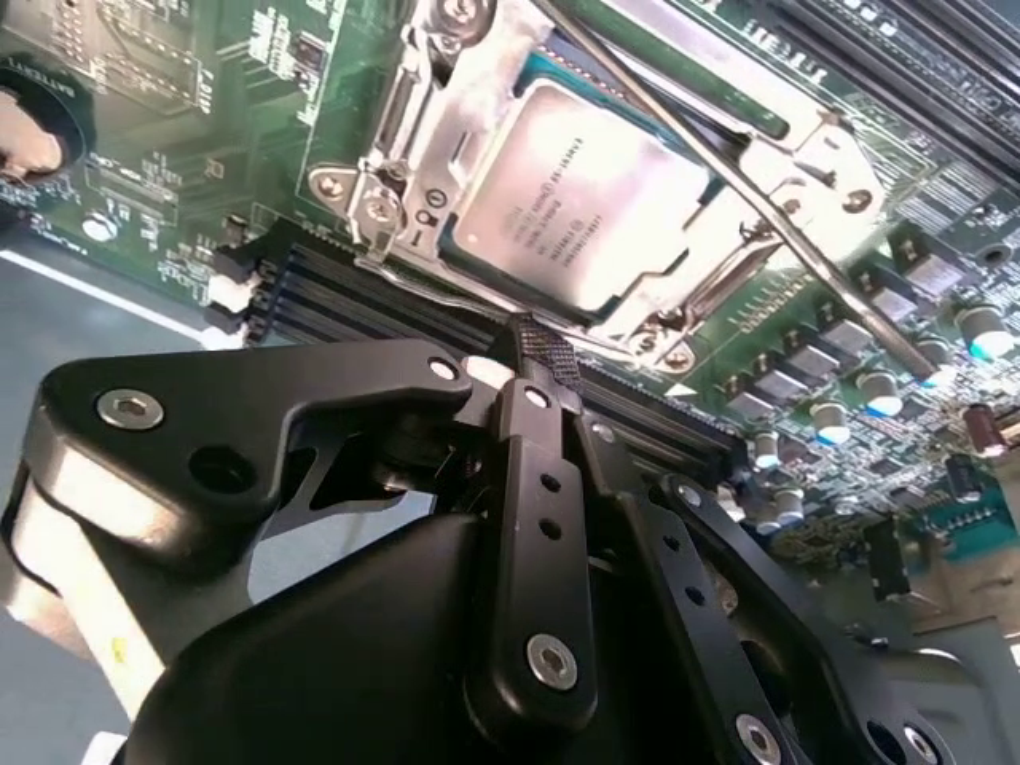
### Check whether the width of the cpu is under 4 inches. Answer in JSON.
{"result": true}

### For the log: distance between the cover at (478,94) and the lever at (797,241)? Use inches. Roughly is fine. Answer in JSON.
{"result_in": 3}

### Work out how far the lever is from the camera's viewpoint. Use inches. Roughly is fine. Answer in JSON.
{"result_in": 5}

